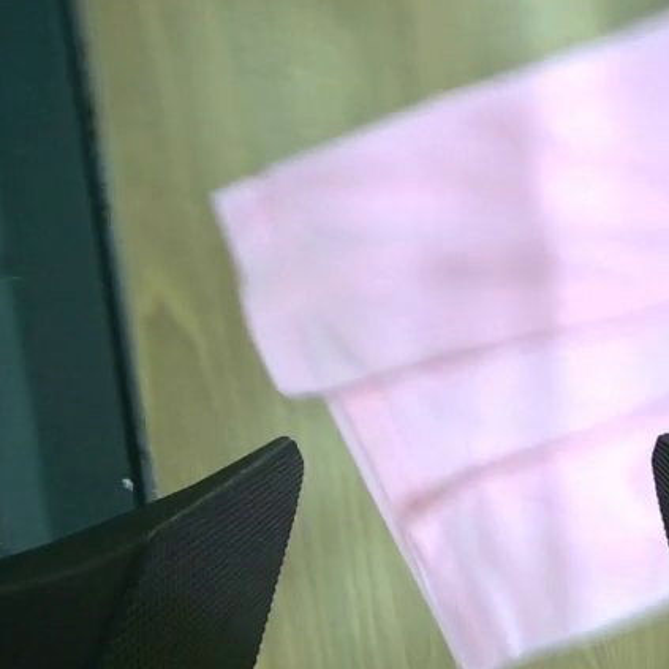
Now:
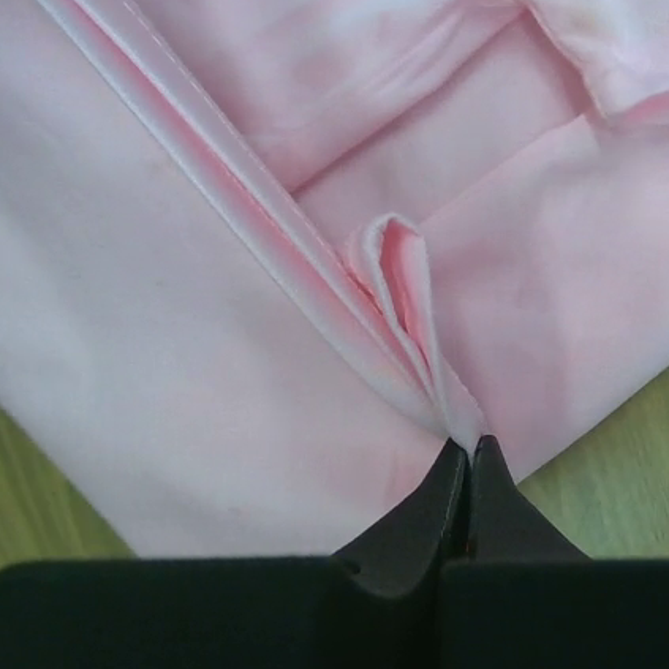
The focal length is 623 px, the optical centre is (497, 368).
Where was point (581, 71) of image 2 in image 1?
out of view
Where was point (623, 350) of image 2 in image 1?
out of view
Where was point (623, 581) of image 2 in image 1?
on the gripper
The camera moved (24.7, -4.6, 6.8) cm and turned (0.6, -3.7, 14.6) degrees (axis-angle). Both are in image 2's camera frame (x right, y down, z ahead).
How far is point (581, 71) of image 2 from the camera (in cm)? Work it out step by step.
In image 1: out of view, so can't triangulate
Depth by eye: about 17.3 cm
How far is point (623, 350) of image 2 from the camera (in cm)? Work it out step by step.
In image 1: out of view, so can't triangulate
Depth by eye: about 18.7 cm
